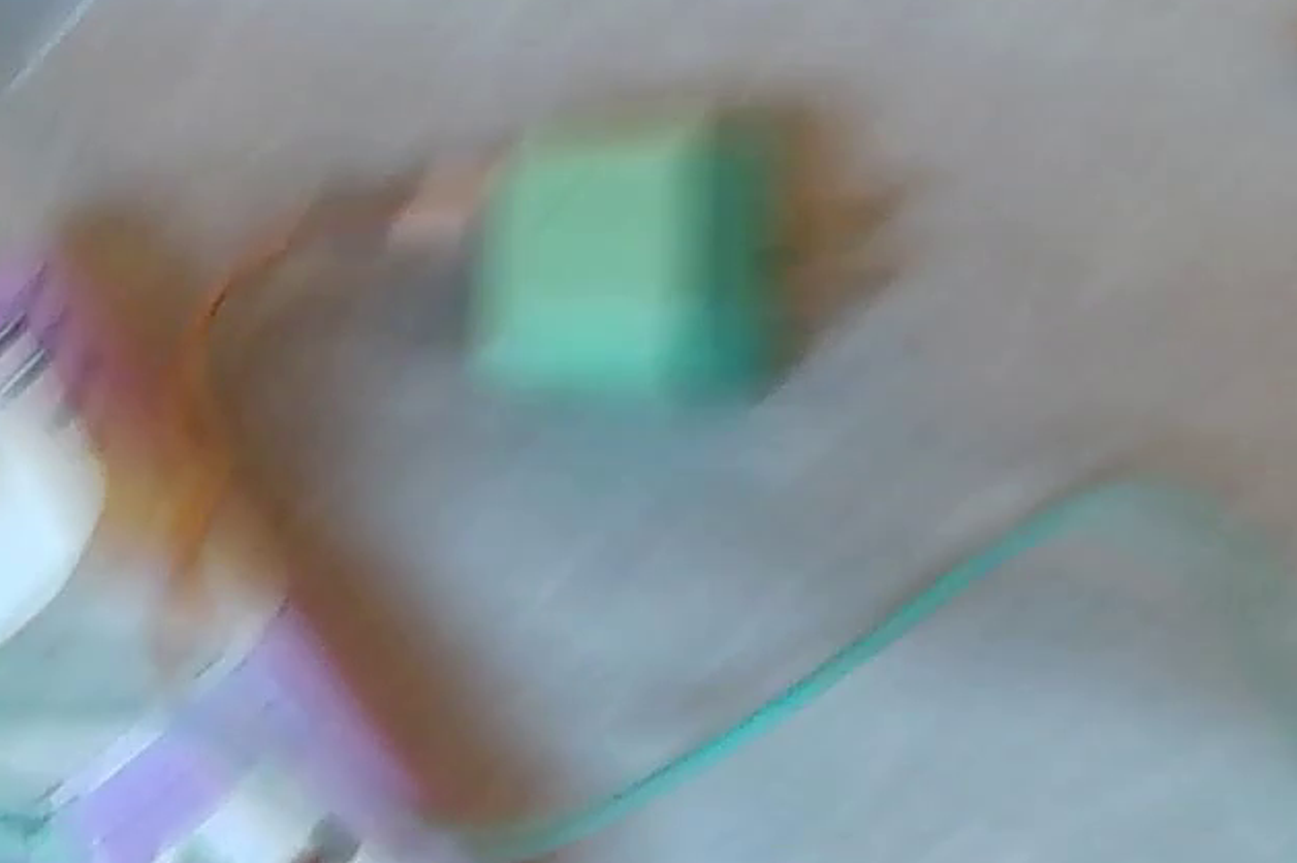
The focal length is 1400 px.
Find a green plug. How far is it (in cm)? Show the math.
Location: (624, 275)
Opposite edges: (478, 258), (777, 258)
Apparent size = 777 - 478 = 299 px
Real size ≈ 4.9 cm
Distance = focal length × real size / apparent size = 1400 × 4.9 / 299 = 22.9 cm
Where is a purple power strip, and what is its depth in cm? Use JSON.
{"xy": [283, 715], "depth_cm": 21.4}
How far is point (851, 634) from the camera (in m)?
0.220
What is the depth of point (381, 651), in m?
0.241
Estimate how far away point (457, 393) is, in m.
0.251
